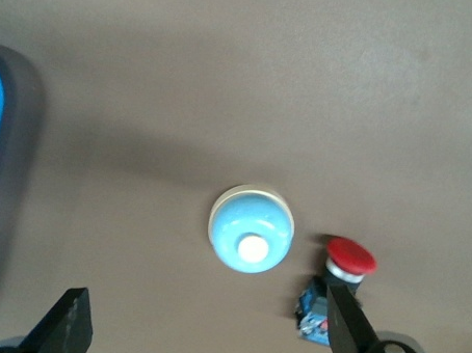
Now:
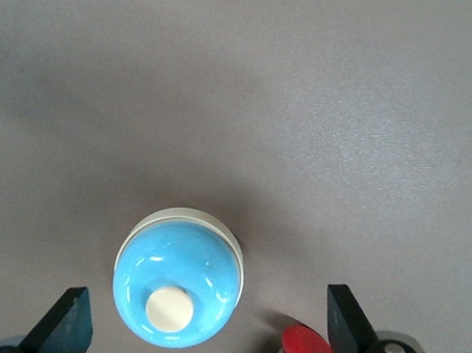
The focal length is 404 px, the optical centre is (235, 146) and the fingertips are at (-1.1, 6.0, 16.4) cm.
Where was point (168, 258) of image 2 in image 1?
[242, 219]
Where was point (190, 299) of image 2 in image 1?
[263, 239]
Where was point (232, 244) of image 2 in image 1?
[278, 199]
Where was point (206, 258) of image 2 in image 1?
[265, 213]
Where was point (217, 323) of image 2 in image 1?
[284, 250]
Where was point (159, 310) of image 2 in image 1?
[247, 251]
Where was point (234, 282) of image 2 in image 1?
[287, 223]
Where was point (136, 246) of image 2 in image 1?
[220, 218]
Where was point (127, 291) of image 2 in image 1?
[224, 245]
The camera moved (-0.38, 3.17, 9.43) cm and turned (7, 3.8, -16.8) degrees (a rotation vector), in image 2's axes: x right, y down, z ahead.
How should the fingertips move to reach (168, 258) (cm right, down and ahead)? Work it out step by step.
Same point in image 1: (242, 219)
Lens distortion: small
With the camera's turn undone = (242, 219) rotated by (-7, -3.8, 16.8) degrees = (186, 266)
Shift in x = 186 - 168 = 18 px
Pixels from centre = 186 - 235 = -49 px
Depth = (focal length * move right - pixels from centre * move ahead) / shift = (404 * (-0.38) - (-49) * 9.43) / 18 = (-153.52 - (-462.07)) / 18 = 308.55 / 18 = 17.1 cm
Right of the camera = (x - centre x) * depth / focal length = (168 - 235) * 17.1 / 404 = -2.8 cm
Down from the camera = (y - centre y) * depth / focal length = (258 - 146) * 17.1 / 404 = 4.7 cm
From the fingertips = (right, down, depth) - fingertips = (-2.8, 4.7, 17.1) - (-1.1, 6.0, 16.4) = (-1.7, -1.3, 0.7) cm
If I closed now, would that point be between the fingertips? maybe
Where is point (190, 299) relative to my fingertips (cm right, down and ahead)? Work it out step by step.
Same point in image 1: (263, 239)
Lens distortion: small, but the shift is too small to rely on once the turn is undone
Estimated depth: about 16.6 cm
Right of the camera = (x - centre x) * depth / focal length = (190 - 235) * 16.6 / 404 = -1.8 cm
Down from the camera = (y - centre y) * depth / focal length = (299 - 146) * 16.6 / 404 = 6.3 cm
From the fingertips = (right, down, depth) - fingertips = (-1.8, 6.3, 16.6) - (-1.1, 6.0, 16.4) = (-0.7, 0.3, 0.2) cm
If I closed now, would that point be between the fingertips? yes
